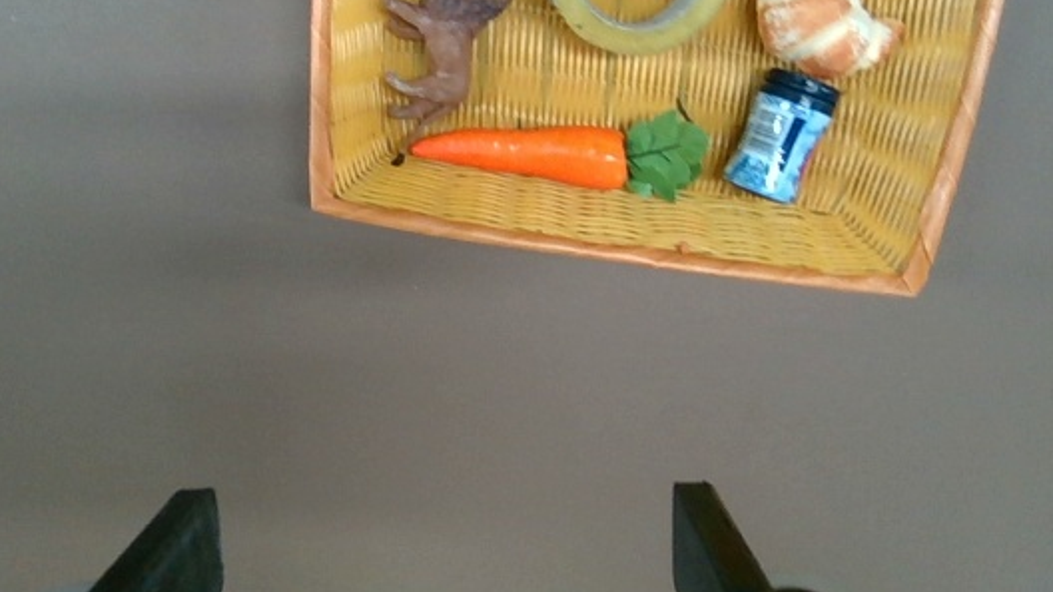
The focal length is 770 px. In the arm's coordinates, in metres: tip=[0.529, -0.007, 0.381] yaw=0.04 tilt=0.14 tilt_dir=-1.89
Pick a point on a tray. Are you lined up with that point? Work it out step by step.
Tray: pixel (974, 72)
Spot straight below the gripper: (503, 174)
Error right in the image ~ 0.278 m
Error up in the image ~ 0.067 m
Image right, in the arm's axes = (cos(yaw), sin(yaw)) = (cos(0.04), sin(0.04)) = (0.999, 0.040)
Image up, in the arm's axes = (-sin(yaw), cos(yaw)) = (-0.040, 0.999)
Move = error right * image right + error up * image up = 0.278 * (0.999, 0.040) + 0.067 * (-0.040, 0.999) = (0.275, 0.078) m
Target = tip + move = (0.529, -0.007) + (0.275, 0.078) = (0.804, 0.071) m
Distance to move = sqrt(0.275**2 + 0.078**2) = 0.286 m
Lined up (within 0.02 m)? 0.286 >= 0.02, so no
